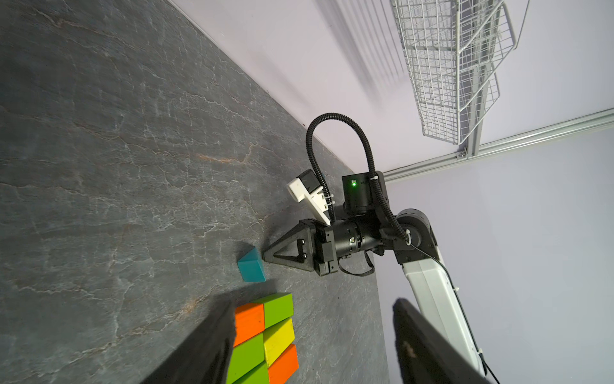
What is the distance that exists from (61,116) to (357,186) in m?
0.337

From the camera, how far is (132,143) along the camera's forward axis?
0.730 ft

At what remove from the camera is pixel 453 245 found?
72.8 cm

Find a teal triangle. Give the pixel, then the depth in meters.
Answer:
(251, 265), 0.292 meters

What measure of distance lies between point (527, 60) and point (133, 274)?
736 mm

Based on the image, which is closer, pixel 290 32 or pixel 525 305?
pixel 290 32

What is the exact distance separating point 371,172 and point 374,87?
25.2 centimetres

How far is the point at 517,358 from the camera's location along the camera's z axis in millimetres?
592

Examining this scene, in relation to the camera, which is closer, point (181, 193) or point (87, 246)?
point (87, 246)

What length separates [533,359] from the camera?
0.578 meters

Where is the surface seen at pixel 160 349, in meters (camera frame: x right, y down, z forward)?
(-0.141, 0.142, 0.204)

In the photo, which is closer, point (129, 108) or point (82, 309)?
point (82, 309)

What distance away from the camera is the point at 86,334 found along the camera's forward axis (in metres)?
0.167

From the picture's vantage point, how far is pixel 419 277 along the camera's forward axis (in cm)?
31.8

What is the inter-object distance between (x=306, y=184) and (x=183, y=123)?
0.177 metres

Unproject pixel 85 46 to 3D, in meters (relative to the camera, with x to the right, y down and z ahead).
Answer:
(-0.215, -0.128, 0.207)

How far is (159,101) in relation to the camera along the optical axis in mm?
255

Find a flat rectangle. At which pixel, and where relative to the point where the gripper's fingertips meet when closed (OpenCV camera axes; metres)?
[265,335], offset (-0.056, 0.124, 0.179)

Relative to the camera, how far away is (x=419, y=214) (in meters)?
0.320
